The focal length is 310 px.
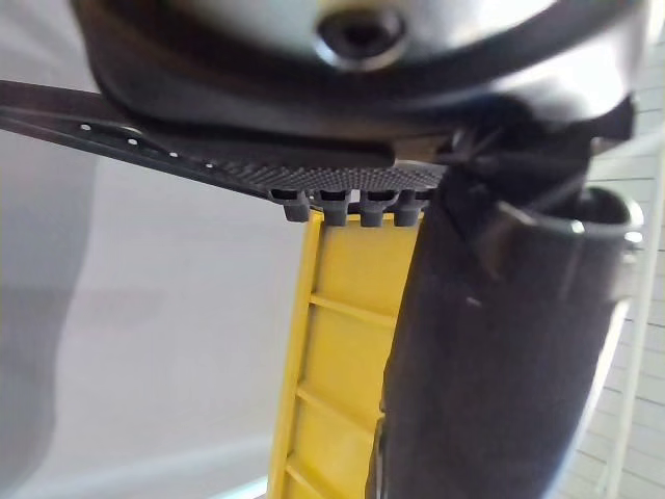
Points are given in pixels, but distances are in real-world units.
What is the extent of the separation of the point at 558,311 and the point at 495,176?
0.96 inches

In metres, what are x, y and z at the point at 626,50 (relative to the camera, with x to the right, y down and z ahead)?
(0.046, -0.035, 0.049)

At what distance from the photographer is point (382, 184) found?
0.080 meters

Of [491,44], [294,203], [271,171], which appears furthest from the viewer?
[294,203]

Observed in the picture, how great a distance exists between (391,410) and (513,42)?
0.241 feet

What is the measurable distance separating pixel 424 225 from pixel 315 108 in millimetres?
31

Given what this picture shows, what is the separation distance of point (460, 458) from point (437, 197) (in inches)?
2.07

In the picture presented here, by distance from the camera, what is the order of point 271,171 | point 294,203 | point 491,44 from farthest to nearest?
point 294,203, point 271,171, point 491,44

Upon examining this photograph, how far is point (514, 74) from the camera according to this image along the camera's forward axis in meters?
0.049

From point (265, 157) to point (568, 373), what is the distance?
71 millimetres

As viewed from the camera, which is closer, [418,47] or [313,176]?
[418,47]

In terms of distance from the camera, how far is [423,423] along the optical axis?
0.065 meters

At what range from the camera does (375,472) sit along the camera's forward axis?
8.4 centimetres

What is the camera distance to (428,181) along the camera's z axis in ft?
0.239

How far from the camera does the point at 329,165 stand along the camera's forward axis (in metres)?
0.069

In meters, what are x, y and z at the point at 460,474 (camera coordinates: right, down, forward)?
(0.024, 0.043, 0.064)

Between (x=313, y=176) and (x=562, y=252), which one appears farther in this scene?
(x=313, y=176)

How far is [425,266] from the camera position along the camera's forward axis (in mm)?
61

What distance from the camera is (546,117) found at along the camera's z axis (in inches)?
2.04

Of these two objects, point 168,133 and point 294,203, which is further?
point 294,203

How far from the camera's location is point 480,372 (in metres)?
0.056

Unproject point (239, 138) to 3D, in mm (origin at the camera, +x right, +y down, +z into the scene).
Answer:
(-21, -25, 61)

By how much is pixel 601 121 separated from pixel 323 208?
0.289ft
